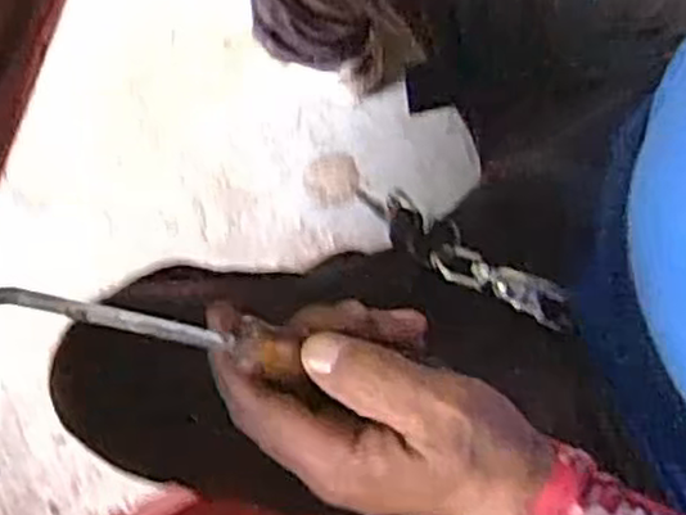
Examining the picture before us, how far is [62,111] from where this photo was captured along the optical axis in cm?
99.9

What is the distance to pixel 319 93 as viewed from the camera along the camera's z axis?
0.970 metres

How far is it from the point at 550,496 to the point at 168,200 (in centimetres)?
72.6

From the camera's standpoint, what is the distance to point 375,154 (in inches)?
38.54

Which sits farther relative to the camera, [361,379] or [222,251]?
[222,251]

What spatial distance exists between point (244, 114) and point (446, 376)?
674 mm

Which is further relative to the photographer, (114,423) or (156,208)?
(156,208)

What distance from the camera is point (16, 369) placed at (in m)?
0.934

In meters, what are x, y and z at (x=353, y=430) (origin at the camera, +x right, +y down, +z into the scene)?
(0.004, 0.065, 0.340)

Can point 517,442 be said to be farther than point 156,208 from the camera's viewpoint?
No

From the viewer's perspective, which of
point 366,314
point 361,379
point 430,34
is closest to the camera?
point 361,379

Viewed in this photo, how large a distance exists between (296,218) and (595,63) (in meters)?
0.489

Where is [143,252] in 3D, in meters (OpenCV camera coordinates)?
(-0.220, -0.006, 0.983)

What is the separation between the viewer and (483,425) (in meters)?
0.338

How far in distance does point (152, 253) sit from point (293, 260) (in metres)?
0.159

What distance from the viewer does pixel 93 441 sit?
1.785ft

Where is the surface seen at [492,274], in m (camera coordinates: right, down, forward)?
(0.081, 0.009, 0.487)

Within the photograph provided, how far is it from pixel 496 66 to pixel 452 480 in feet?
0.939

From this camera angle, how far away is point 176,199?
1005mm

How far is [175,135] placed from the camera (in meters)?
1.023

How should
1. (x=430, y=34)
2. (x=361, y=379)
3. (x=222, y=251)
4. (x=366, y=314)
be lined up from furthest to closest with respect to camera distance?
1. (x=222, y=251)
2. (x=430, y=34)
3. (x=366, y=314)
4. (x=361, y=379)

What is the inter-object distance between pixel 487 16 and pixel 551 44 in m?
0.042

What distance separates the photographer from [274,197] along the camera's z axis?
971 millimetres
